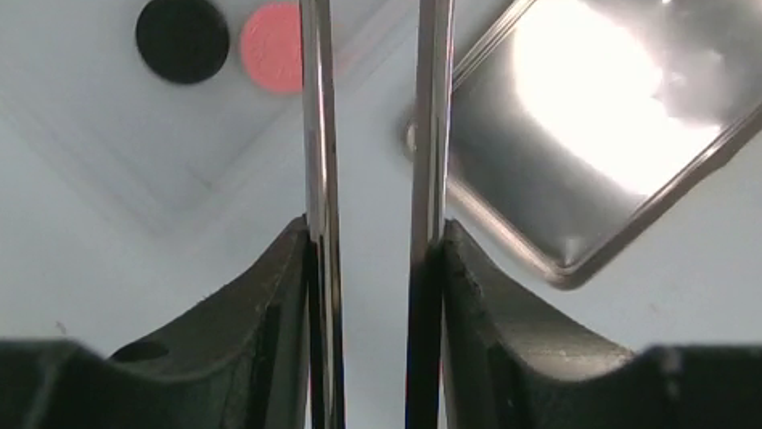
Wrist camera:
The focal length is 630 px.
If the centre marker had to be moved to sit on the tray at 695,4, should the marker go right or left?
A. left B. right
B.
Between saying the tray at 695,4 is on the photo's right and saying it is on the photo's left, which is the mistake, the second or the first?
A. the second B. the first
A.
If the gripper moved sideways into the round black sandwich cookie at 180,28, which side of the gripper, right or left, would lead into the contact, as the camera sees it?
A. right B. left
B.
